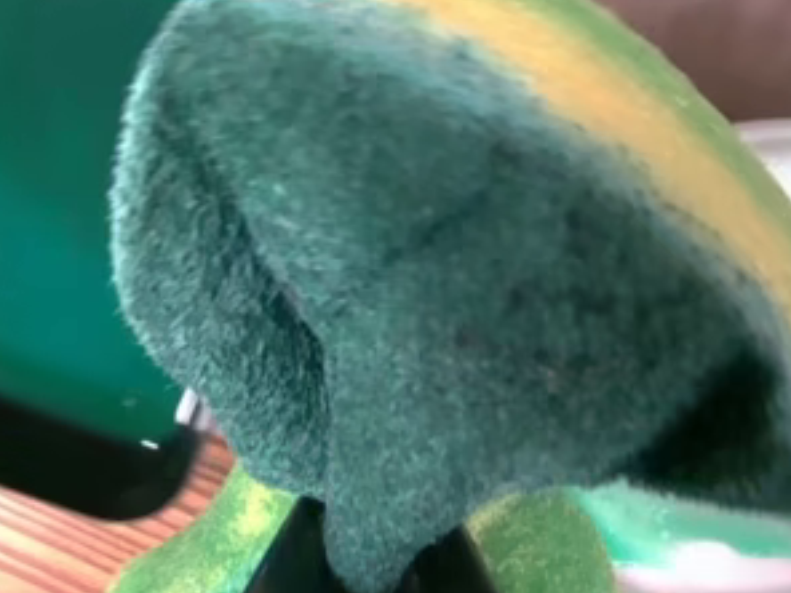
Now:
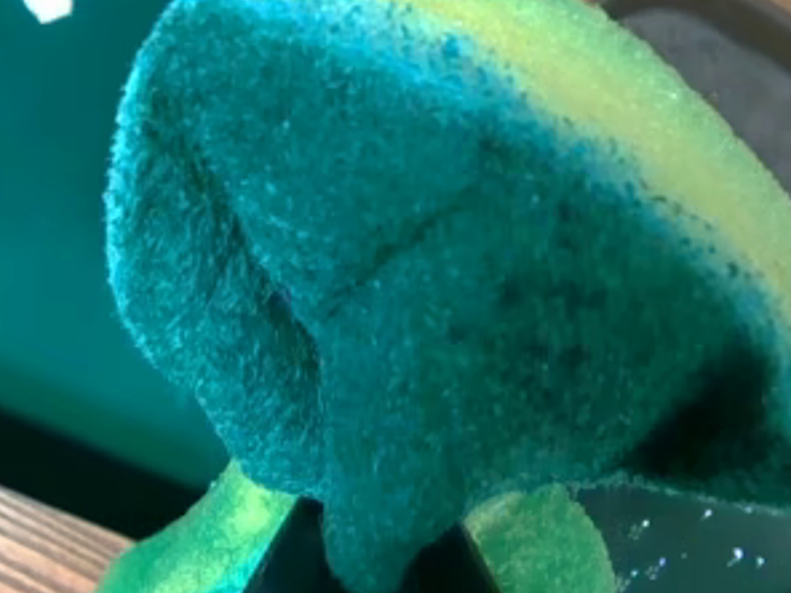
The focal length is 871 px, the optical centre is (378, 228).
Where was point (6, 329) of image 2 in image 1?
out of view
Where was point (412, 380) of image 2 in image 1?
moved
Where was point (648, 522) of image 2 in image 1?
hidden
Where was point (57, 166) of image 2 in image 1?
out of view
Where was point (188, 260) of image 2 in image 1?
moved
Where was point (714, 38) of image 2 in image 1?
out of view
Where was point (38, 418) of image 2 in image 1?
out of view
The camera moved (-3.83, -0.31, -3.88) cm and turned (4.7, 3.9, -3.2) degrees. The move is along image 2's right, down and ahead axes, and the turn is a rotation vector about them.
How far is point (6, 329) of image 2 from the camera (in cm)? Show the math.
Same point in image 1: out of view, so can't triangulate
Depth by eye: about 31.9 cm
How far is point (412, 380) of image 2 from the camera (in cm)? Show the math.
Same point in image 1: it moved, so can't triangulate
Depth by eye: about 7.2 cm
